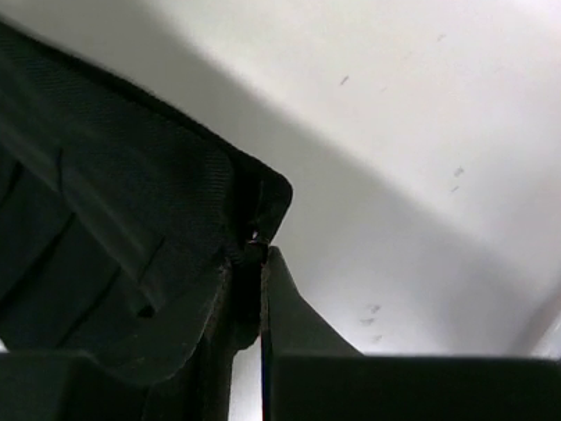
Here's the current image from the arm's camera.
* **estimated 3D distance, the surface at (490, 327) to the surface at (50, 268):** 31.0 cm.
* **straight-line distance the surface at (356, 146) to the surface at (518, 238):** 13.2 cm.
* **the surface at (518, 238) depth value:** 38.7 cm.
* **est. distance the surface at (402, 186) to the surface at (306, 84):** 10.0 cm.
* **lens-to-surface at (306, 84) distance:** 38.6 cm.
